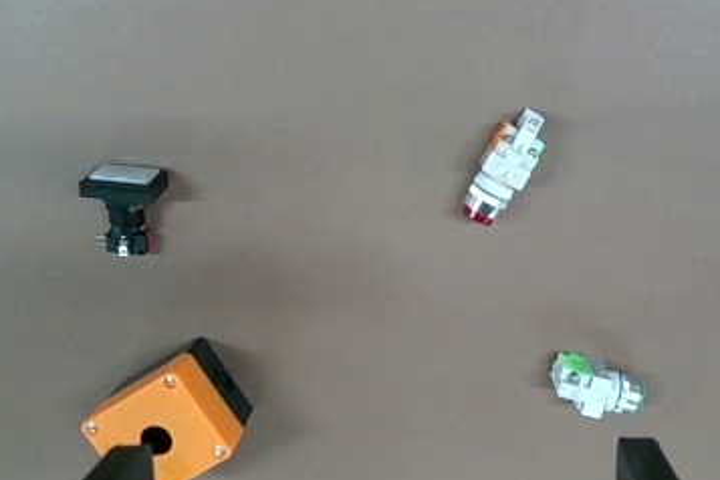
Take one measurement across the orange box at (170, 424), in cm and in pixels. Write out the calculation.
Physical size ≈ 7.8 cm
Opposite edges: (138, 375), (203, 473)
Size in the image = sqrt((203 - 138)^2 + (473 - 375)^2) = 118 px
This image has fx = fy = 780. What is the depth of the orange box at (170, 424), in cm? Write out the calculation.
Depth = focal length * physical size / size in the image = 780 * 7.8 / 118 = 51.6 cm
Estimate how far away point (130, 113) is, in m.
0.543
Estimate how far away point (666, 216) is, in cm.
55.3
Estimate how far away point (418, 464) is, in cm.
58.9
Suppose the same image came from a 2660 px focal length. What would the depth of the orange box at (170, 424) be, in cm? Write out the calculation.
Depth = focal length * physical size / size in the image = 2660 * 7.8 / 118 = 175.8 cm
